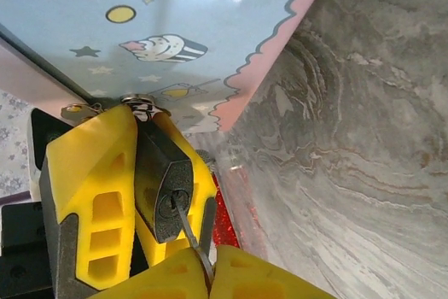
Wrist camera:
Are you pointing at the padlock seen at column 162, row 183 closely enough that the miss is under 9 millimeters? Return a boolean.
false
